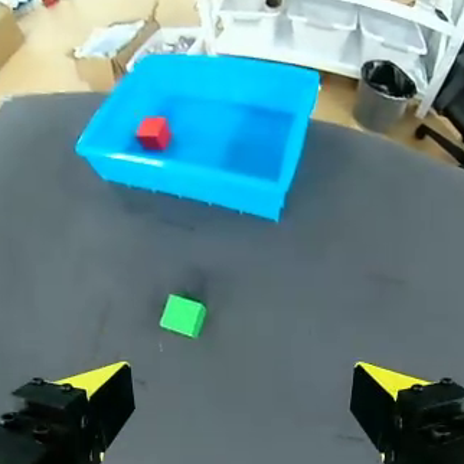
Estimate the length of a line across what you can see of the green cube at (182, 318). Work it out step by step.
True span: about 3.1 cm
Edges: (178, 333), (189, 298)
Span in pixels = sqrt((189 - 178)^2 + (333 - 298)^2) = 37 px
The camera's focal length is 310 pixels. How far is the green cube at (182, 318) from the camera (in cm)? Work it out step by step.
Depth = focal length * true span / span in pixels = 310 * 3.1 / 37 = 26.0 cm
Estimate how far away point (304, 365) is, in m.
0.262
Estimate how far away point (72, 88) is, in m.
1.351
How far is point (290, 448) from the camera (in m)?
0.239
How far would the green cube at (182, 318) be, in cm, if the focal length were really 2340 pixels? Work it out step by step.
Depth = focal length * true span / span in pixels = 2340 * 3.1 / 37 = 196.1 cm
